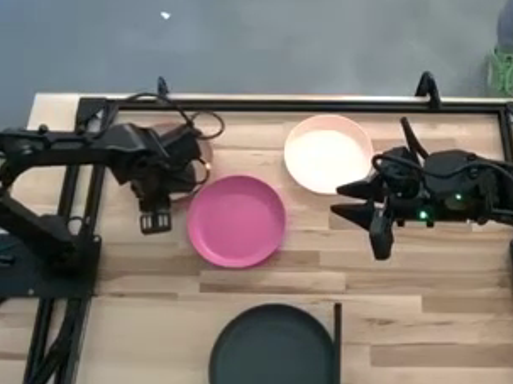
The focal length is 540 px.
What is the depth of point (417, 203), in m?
0.731
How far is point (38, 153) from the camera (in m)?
0.723
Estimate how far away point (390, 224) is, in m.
0.709
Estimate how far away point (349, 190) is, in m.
0.809
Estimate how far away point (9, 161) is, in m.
0.694
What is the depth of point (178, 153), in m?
0.930
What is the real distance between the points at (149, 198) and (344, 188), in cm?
41.3
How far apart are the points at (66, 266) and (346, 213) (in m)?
0.519
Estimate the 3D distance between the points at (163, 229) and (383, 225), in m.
0.464
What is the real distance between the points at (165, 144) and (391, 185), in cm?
41.3
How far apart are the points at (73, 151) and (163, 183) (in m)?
0.225
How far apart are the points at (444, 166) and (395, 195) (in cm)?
7.9
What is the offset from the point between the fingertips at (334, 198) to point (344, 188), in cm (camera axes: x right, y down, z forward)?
1.5, -1.5, 0.2
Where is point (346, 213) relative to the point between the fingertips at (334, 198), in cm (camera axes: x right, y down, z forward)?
1.5, 2.2, -2.4
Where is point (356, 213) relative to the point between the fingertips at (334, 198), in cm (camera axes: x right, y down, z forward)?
2.9, 2.1, -3.4
